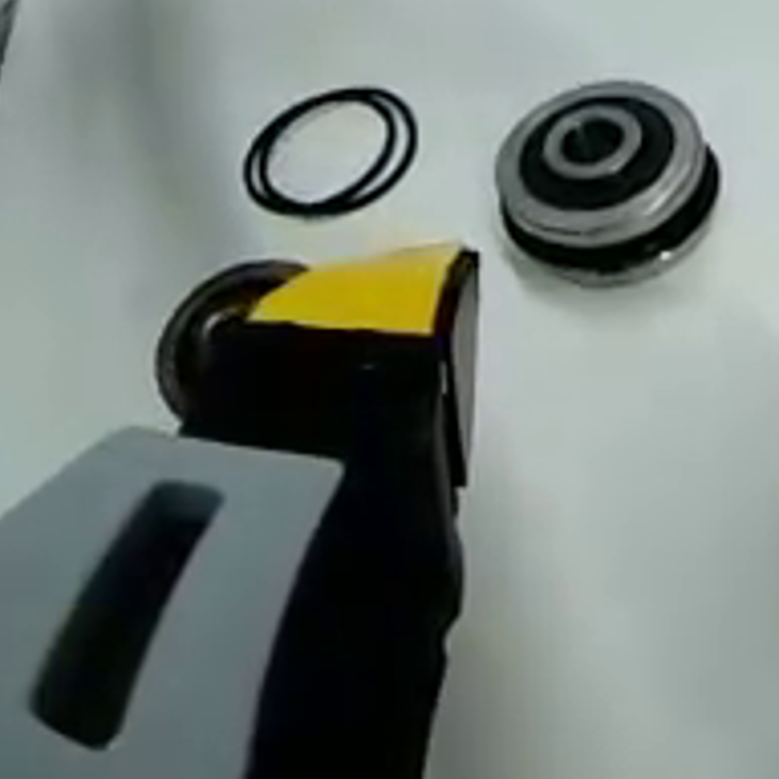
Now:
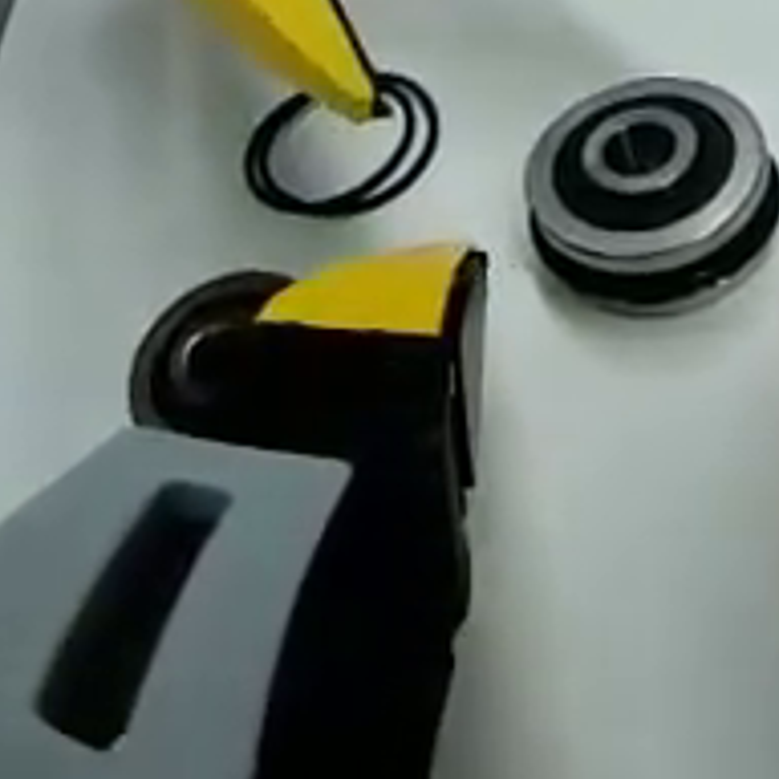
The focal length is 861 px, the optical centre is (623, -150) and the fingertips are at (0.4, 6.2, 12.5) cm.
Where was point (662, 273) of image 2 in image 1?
[614, 246]
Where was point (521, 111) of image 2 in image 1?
[487, 112]
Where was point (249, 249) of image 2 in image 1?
[250, 246]
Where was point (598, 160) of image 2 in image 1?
[557, 152]
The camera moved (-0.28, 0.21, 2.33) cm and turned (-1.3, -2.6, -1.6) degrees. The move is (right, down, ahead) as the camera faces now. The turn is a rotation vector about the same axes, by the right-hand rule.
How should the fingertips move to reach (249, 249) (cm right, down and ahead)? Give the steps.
Same point in image 1: (250, 246)
Lens distortion: large, but it mostly cancels out here
Without the rotation = (250, 246) rotated by (1.3, 2.6, 1.6) degrees = (289, 206)
Shift in y = 206 - 249 = -43 px
Pixels from centre = 206 - (-150) = 356 px
Depth = (focal length * move down - pixels from centre * move ahead) / shift = (861 * 0.21 - 356 * 2.33) / (-43) = (180.81 - 829.48) / (-43) = -648.67 / (-43) = 15.1 cm
Right of the camera ≈ -7.7 cm
Down from the camera ≈ 8.2 cm
Offset = (right, down, depth) - fingertips = (-7.7, 8.2, 15.1) - (0.4, 6.2, 12.5) = (-8.1, 2.0, 2.6) cm
Between the fingers? no
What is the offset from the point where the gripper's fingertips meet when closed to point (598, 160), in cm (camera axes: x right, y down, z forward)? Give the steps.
Same point in image 1: (557, 152)
Lens distortion: small
Without the rotation = (557, 152) rotated by (1.3, 2.6, 1.6) degrees = (588, 128)
Shift in y = 128 - 160 = -32 px
Pixels from centre = 128 - (-150) = 278 px
Depth = (focal length * move down - pixels from centre * move ahead) / shift = (861 * 0.21 - 278 * 2.33) / (-32) = (180.81 - 647.74) / (-32) = -466.93 / (-32) = 14.6 cm
Right of the camera ≈ -0.4 cm
Down from the camera ≈ 5.5 cm
Offset = (right, down, depth) - fingertips = (-0.4, 5.5, 14.6) - (0.4, 6.2, 12.5) = (-0.8, -0.7, 2.1) cm
Between the fingers? no
